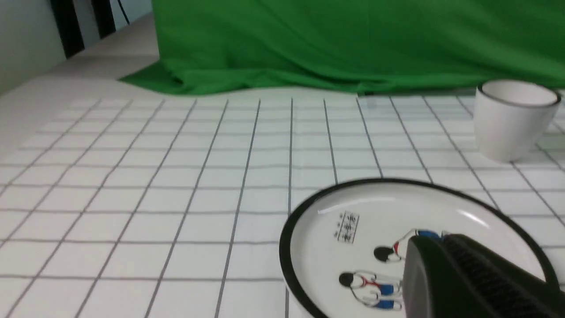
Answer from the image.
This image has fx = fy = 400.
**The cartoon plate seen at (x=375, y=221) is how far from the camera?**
0.336 m

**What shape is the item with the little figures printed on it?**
Round

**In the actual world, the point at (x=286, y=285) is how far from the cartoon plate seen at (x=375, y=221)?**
0.099 m

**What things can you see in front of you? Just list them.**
A plate, a white cup, green cloth, a tiled surface, and part of a dark gripper

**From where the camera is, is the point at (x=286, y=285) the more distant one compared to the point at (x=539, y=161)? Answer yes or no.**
No

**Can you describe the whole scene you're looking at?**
I'm looking across a white tiled surface with dark lines between the tiles. A white plate with a dark rim and small cartoon-like figures is near the front, partly hidden by a dark gripper at the lower right. A white cup stands at the right, and green cloth hangs along the back.

